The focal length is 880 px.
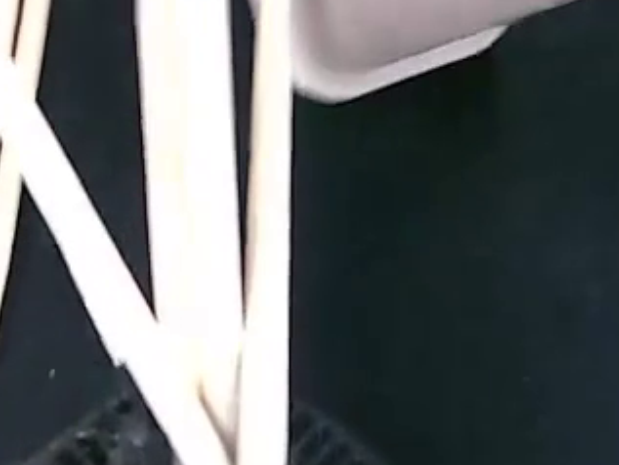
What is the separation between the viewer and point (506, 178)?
0.24 metres

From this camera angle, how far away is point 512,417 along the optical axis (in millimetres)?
245

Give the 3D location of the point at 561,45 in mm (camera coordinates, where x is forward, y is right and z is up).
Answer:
(250, 68, 50)

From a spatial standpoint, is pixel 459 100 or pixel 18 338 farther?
pixel 459 100

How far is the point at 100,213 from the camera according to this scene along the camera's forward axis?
8.02 inches

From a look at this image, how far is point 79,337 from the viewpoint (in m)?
0.20

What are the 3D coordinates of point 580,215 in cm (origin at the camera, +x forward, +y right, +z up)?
(25.3, 7.5, 0.4)

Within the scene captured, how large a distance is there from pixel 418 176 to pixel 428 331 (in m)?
0.04

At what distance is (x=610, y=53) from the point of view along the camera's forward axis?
0.26 meters

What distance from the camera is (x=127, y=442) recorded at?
11.3 cm

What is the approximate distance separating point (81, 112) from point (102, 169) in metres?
0.01

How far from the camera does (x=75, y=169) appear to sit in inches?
7.94

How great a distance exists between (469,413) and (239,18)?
0.12 metres

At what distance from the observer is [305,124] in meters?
0.22

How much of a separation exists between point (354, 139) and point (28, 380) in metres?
0.10

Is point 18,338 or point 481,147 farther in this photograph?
point 481,147

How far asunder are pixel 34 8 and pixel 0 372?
81 mm

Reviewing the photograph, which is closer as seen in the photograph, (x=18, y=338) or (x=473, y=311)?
(x=18, y=338)

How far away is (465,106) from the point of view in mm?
239

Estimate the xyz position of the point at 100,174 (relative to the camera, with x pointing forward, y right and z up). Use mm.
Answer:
(204, -48, 13)
